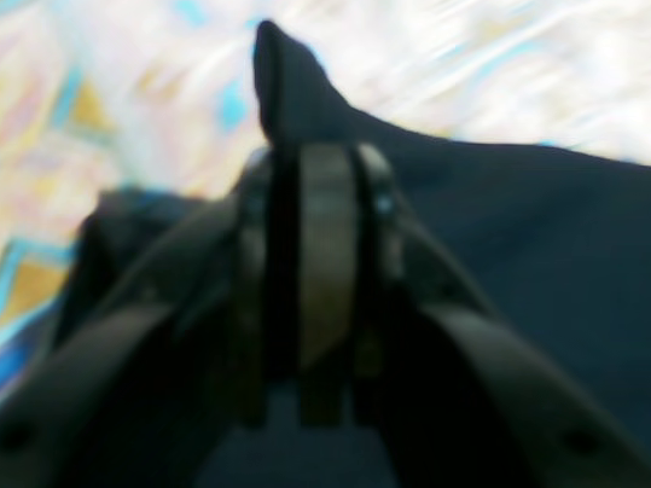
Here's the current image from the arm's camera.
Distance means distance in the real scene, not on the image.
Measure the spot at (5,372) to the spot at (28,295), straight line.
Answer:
approx. 2.1 centimetres
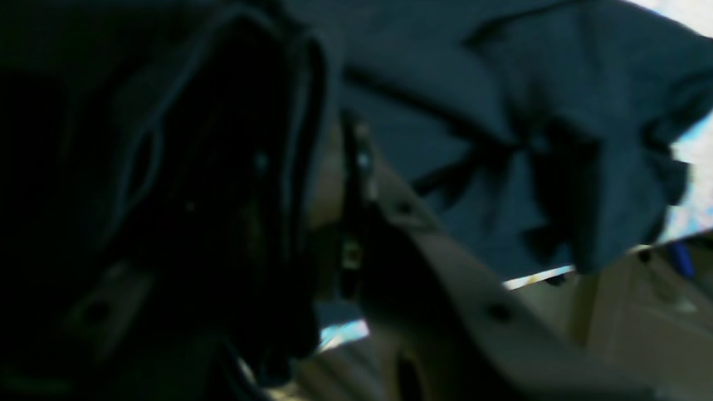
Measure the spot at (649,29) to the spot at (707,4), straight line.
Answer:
approx. 14.3 centimetres
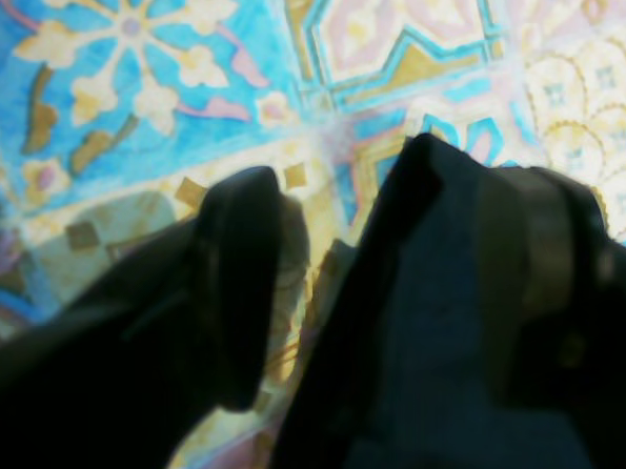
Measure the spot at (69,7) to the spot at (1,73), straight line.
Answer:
approx. 2.6 centimetres
